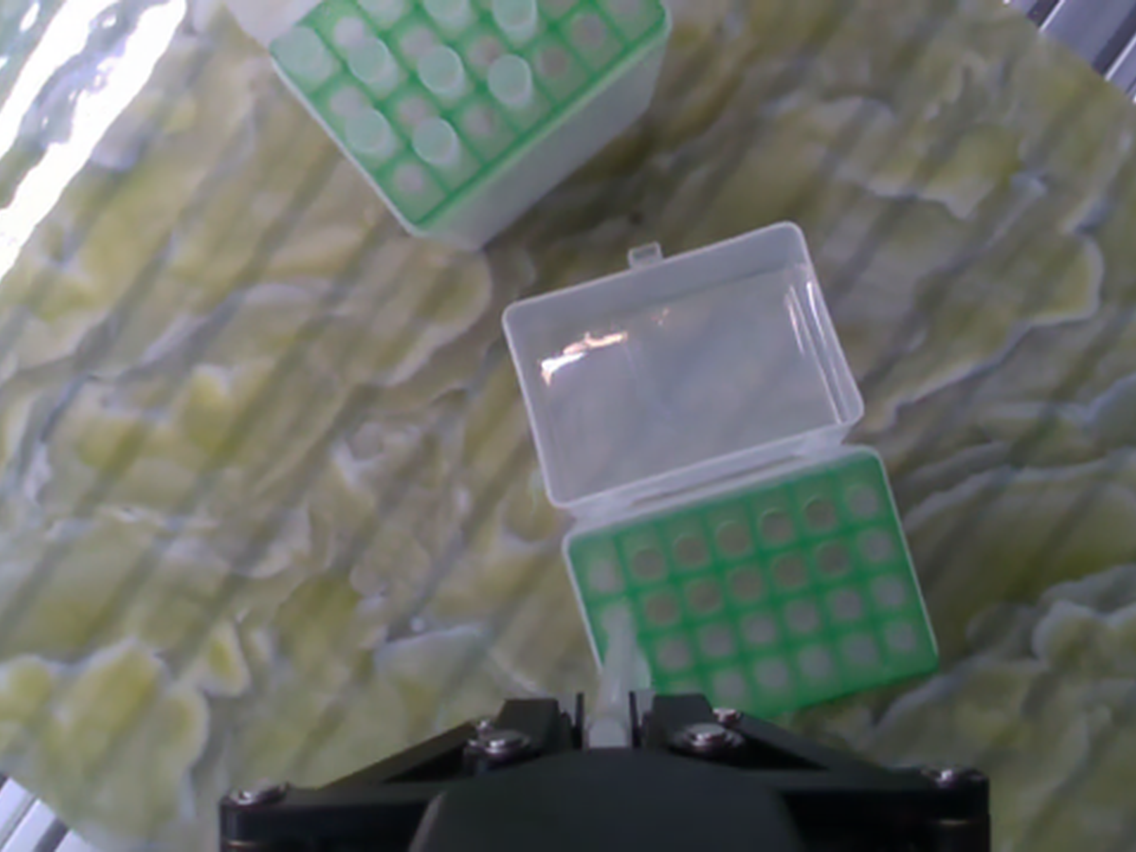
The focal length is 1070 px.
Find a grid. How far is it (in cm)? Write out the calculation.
Pixel: (756, 581)
Opposite edges: (722, 499), (783, 710)
Apparent span = sqrt((783 - 722)^2 + (710 - 499)^2) = 220 px
Physical span: about 8.2 cm
Depth = focal length * physical span / apparent span = 1070 * 8.2 / 220 = 39.9 cm
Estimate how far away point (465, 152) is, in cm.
38.4
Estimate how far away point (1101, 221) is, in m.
0.519
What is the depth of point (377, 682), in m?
0.535
